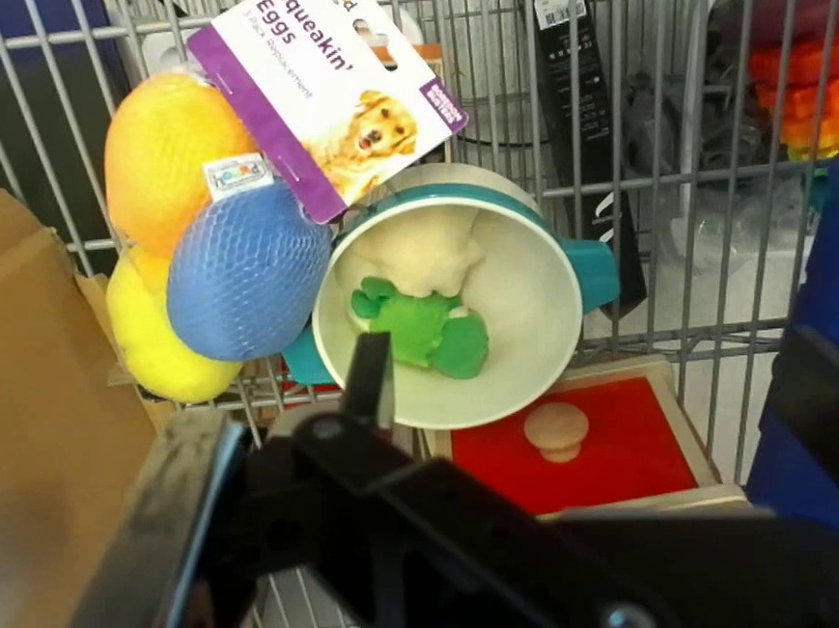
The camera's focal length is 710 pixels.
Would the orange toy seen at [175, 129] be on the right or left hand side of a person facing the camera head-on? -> Right
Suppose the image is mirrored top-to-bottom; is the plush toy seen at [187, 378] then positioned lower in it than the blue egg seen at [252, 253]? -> No
